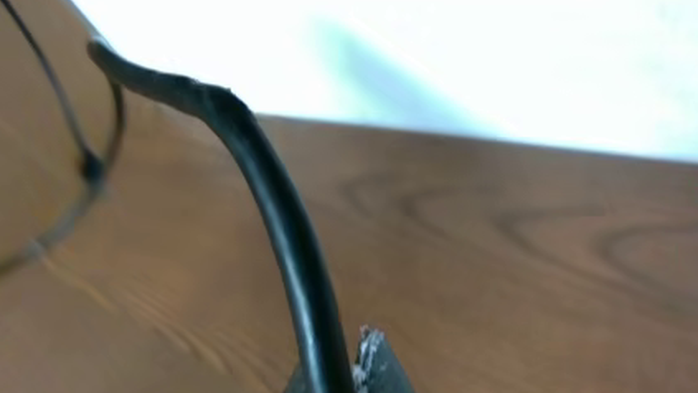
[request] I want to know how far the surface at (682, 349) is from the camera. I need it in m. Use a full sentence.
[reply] The surface at (682, 349) appears at a camera distance of 0.403 meters.
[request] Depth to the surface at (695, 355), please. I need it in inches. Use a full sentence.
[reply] The surface at (695, 355) has a depth from the camera of 15.6 inches.
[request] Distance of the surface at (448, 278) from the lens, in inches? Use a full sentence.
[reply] The distance between the lens and the surface at (448, 278) is 20.5 inches.
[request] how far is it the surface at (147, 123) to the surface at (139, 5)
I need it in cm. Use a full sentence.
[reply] The real-world distance between the surface at (147, 123) and the surface at (139, 5) is approximately 26.0 centimeters.
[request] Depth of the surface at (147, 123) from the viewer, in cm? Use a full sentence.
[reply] In camera coordinates, the surface at (147, 123) has a depth of 96.5 centimeters.
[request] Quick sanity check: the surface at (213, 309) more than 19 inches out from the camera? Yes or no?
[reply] yes
